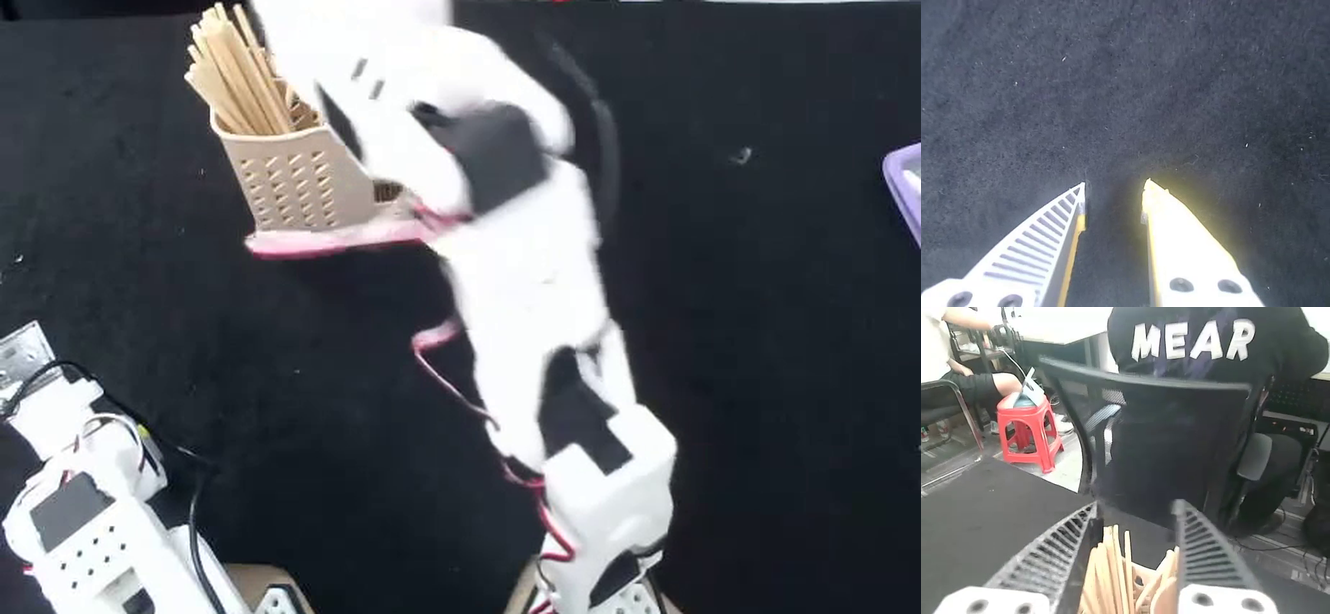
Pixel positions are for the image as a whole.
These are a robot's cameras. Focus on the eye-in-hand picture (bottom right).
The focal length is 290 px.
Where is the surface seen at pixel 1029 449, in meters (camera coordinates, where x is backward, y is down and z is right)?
(-1.601, -0.038, -0.510)

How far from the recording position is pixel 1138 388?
54.7 cm

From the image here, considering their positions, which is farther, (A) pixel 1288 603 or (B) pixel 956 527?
(B) pixel 956 527

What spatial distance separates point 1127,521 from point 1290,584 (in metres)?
0.257

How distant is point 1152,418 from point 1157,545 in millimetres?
261

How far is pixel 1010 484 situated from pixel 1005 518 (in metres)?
0.095

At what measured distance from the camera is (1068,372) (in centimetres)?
59.4

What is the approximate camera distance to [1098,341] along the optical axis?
5.566 feet

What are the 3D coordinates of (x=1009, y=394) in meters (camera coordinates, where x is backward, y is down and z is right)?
(-1.430, -0.304, -0.551)

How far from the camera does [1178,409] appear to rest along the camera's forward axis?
564 mm

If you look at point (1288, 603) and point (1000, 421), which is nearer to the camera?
point (1288, 603)

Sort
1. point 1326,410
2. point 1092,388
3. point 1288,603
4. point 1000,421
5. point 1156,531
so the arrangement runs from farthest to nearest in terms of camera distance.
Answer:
1. point 1000,421
2. point 1326,410
3. point 1092,388
4. point 1156,531
5. point 1288,603

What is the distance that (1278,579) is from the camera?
16.28 inches

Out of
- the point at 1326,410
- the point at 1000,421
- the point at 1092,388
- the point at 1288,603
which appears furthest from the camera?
the point at 1000,421

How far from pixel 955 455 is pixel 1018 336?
29.74 inches

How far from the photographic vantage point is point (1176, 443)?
0.620 metres

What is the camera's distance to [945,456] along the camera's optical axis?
5.433ft

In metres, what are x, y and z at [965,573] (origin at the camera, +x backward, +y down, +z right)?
(-0.436, 0.175, -0.234)

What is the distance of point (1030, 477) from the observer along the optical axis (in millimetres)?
609

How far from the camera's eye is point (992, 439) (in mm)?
1779

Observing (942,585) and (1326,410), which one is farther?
(1326,410)

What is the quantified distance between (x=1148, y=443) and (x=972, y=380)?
1.113 metres

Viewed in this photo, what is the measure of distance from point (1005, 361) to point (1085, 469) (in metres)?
1.090
